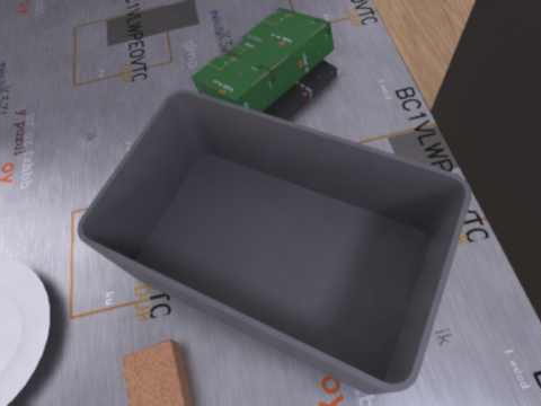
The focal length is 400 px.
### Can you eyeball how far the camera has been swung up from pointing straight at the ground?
around 27°

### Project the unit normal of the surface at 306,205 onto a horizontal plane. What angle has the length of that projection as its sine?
around 0°

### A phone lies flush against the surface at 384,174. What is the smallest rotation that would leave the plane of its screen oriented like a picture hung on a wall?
around 0°

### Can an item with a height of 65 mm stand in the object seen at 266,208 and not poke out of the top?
yes

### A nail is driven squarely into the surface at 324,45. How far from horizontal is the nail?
around 14°

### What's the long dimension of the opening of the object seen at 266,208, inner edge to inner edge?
around 240 mm

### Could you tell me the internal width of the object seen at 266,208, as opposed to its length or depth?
around 143 mm

